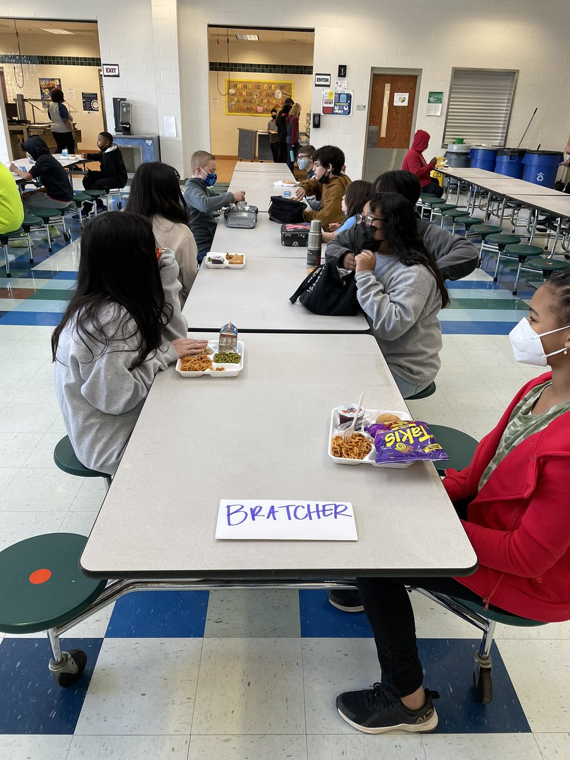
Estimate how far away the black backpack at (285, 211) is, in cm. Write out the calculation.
Endpoints: (268, 209), (305, 209)
Actual size: about 28.0 cm
Apparent size = 305 - 268 = 37 px
Focal length: about 570 px
Distance from the camera = focal length * actual size / apparent size = 570 * 28.0 / 37 = 431.4 cm
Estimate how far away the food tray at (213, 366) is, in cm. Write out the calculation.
Endpoints: (176, 363), (244, 362)
Actual size: about 22.3 cm
Apparent size = sqrt((244 - 176)^2 + (363 - 362)^2) = 68 px
Distance from the camera = focal length * actual size / apparent size = 570 * 22.3 / 68 = 186.9 cm
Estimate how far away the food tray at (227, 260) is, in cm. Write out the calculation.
Endpoints: (203, 259), (245, 261)
Actual size: about 23.0 cm
Apparent size = sqrt((245 - 203)^2 + (261 - 259)^2) = 42 px
Distance from the camera = focal length * actual size / apparent size = 570 * 23.0 / 42 = 312.1 cm
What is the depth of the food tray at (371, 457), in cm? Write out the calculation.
Endpoints: (330, 419), (410, 419)
Actual size: about 21.6 cm
Apparent size = 410 - 330 = 80 px
Distance from the camera = focal length * actual size / apparent size = 570 * 21.6 / 80 = 153.9 cm
